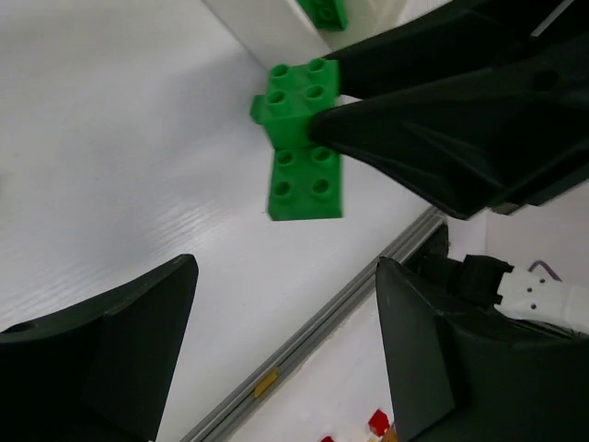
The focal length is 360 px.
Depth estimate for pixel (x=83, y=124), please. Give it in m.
0.234
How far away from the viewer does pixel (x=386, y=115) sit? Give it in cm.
13.3
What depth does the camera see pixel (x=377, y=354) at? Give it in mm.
587
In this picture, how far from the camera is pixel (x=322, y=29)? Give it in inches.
12.9
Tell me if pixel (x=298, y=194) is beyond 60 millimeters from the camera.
Yes.
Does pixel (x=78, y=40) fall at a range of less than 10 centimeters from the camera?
No.
